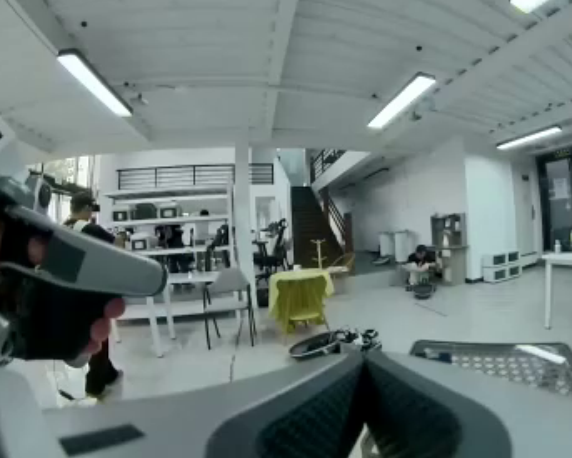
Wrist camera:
Depth of the spot at pixel (349, 130) from the viewer?
(A) 6.71m
(B) 17.43m
(C) 4.16m
(D) 10.82m
C
Taking depth into account, what's the distance between the spot at pixel (349, 130) and the spot at pixel (352, 17)?
(A) 1.37m
(B) 2.54m
B
Distance of the spot at pixel (152, 60) relative to the spot at pixel (347, 42)?
(A) 0.47m
(B) 1.95m
(C) 0.95m
(D) 3.97m
B
How much is the distance from the spot at pixel (137, 209) to the spot at pixel (202, 378)?
(A) 5.89m
(B) 2.72m
B
Could you estimate how far the spot at pixel (202, 378) is from the camera?
(A) 2.03m
(B) 4.04m
A
Depth of the spot at pixel (472, 285) from the viewer?
(A) 17.54m
(B) 3.36m
(C) 5.83m
(D) 10.12m
B
Who's closer to the camera, the spot at pixel (347, 42) or the spot at pixel (352, 17)?
(A) the spot at pixel (347, 42)
(B) the spot at pixel (352, 17)
B
Report the depth value at the spot at pixel (137, 209).
(A) 6.12m
(B) 3.74m
(C) 2.28m
B
